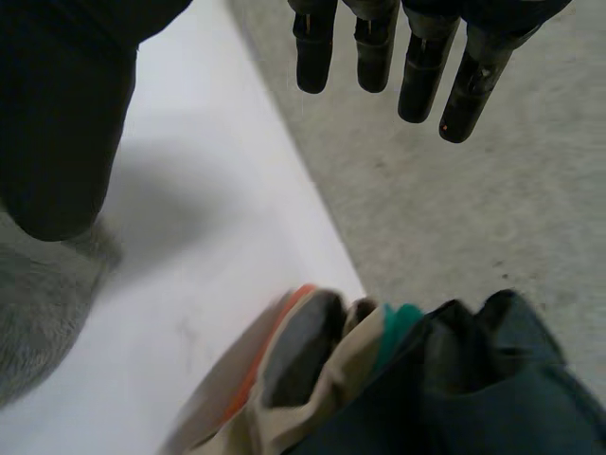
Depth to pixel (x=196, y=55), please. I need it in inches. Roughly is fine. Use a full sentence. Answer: Pixel (x=196, y=55) lies at roughly 15in from the camera.
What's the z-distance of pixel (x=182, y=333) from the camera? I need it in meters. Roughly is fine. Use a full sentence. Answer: The z-distance from the camera to pixel (x=182, y=333) is 0.23m.
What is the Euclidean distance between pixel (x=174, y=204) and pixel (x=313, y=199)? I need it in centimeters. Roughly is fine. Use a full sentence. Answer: As the crow flies, pixel (x=174, y=204) to pixel (x=313, y=199) is 31cm.
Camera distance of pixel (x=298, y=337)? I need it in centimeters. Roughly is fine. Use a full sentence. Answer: Looking through the camera, pixel (x=298, y=337) is about 25cm away.
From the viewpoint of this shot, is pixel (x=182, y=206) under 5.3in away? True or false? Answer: False.
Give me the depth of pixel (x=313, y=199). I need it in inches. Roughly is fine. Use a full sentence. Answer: The distance between the lens and pixel (x=313, y=199) is 22in.
